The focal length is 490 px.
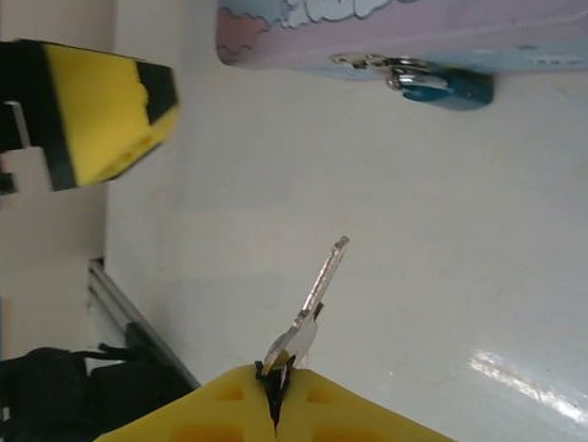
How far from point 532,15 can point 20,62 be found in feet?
0.599

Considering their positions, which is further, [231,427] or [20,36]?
[20,36]

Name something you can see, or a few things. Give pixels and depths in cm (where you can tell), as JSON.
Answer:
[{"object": "tiny teal-blue padlock", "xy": [441, 85], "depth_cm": 17.8}, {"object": "pale blue cartoon tin", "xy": [496, 0], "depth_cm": 11.1}, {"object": "key", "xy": [317, 293]}]

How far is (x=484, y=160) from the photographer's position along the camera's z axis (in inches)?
7.77

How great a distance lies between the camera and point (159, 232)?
495 millimetres

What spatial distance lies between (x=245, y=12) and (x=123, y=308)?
18.89 inches

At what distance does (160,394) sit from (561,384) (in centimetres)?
37.6

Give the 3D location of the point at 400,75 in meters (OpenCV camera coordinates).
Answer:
(0.038, -0.052, 0.175)

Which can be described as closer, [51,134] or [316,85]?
[51,134]

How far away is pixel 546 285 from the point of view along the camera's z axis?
17.8 centimetres

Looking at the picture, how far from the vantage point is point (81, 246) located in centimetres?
71.7

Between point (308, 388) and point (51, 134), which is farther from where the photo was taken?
point (51, 134)

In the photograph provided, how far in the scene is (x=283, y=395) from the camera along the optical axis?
7.9 cm

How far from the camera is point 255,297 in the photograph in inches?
13.50

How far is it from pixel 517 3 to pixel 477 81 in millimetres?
83

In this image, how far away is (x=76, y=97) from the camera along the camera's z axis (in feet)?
0.601

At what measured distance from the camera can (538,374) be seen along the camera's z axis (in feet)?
0.594

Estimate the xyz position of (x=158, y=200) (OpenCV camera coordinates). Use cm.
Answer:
(-14.1, -2.2, 49.7)
